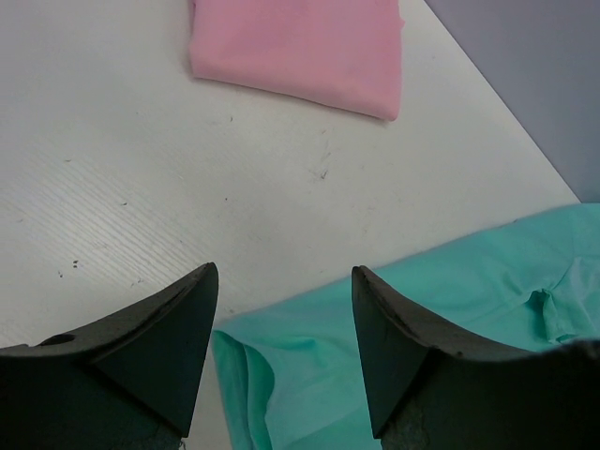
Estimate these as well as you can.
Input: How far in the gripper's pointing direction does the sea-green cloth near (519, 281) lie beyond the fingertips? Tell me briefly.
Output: About 0.133 metres, forward only.
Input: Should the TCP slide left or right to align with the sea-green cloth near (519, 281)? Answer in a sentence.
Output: The answer is right.
